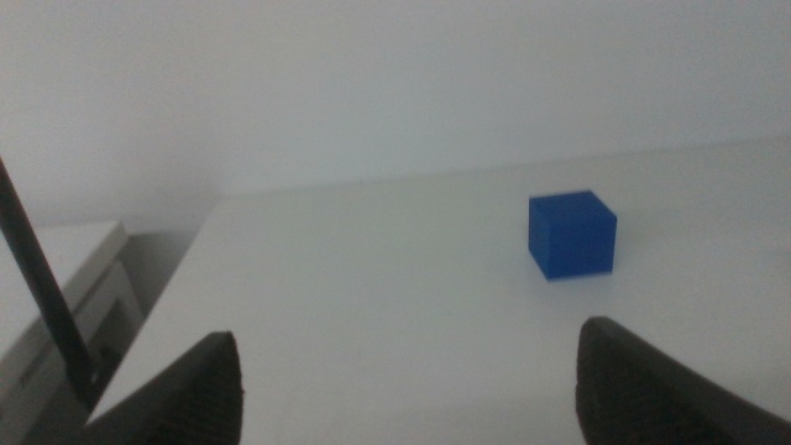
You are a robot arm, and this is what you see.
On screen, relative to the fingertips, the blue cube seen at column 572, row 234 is higher.
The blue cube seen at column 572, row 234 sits 32.9 cm from the gripper's fingertips.
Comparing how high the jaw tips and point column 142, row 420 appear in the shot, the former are higher.
